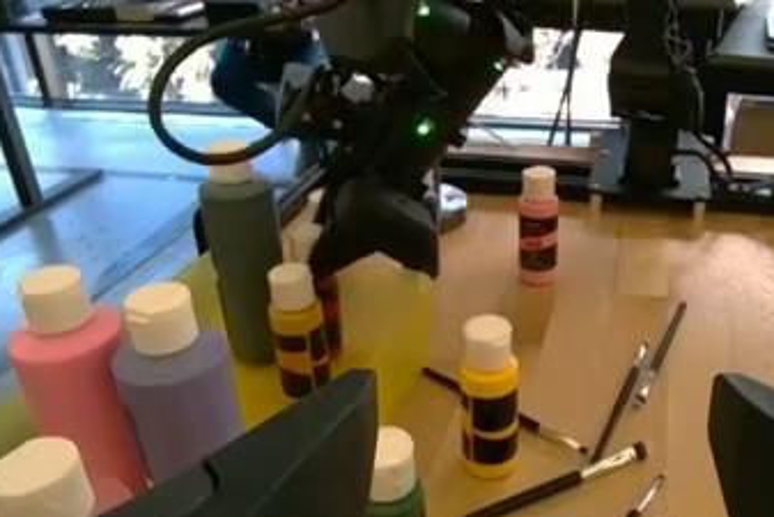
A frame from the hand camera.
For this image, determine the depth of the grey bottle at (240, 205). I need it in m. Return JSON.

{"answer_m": 0.491}

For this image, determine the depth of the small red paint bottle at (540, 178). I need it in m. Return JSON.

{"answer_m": 0.615}

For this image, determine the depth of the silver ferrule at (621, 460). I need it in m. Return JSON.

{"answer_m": 0.456}

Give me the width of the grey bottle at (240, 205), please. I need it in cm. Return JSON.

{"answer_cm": 4.7}

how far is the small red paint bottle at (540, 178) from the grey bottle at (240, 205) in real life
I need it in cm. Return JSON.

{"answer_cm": 24.6}

